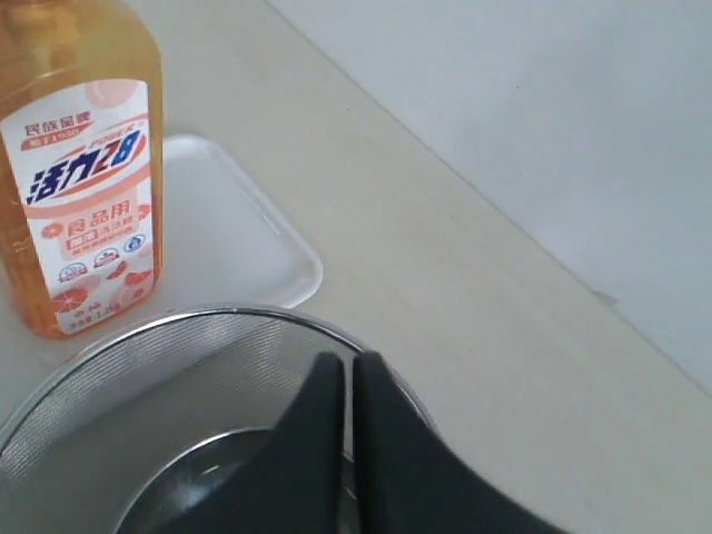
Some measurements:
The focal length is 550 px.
Q: What's the distance to the spot at pixel (580, 168) from the camera position?
A: Roughly 18.2 in
Q: Give the depth of the spot at pixel (448, 53) relative to the camera.
A: Roughly 20.2 in
Q: So how far is the spot at pixel (176, 324) from the spot at pixel (342, 273)?
A: Roughly 6.5 in
Q: how far the spot at pixel (388, 334) from the spot at pixel (484, 85)
A: Roughly 9.7 in
Q: Could you work out the distance between the spot at pixel (448, 53) and the spot at pixel (580, 168)?
A: Roughly 6.3 in
Q: In this photo, does the spot at pixel (484, 85) lie less than 8 in from the point the shot was taken from? (yes/no)
A: No
